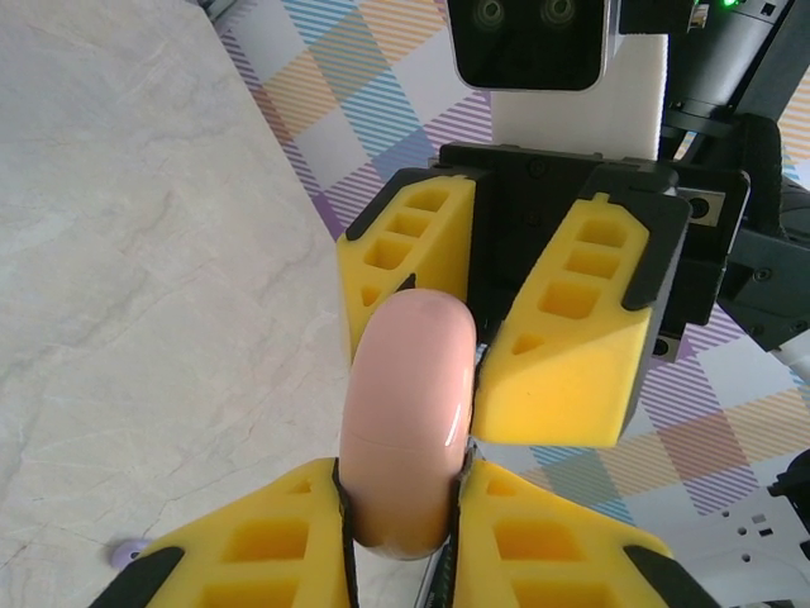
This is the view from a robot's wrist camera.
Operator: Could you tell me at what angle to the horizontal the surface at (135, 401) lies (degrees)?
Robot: 0
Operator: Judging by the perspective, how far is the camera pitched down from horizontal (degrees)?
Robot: 23
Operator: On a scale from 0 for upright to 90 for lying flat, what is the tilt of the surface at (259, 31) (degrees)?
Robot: 1
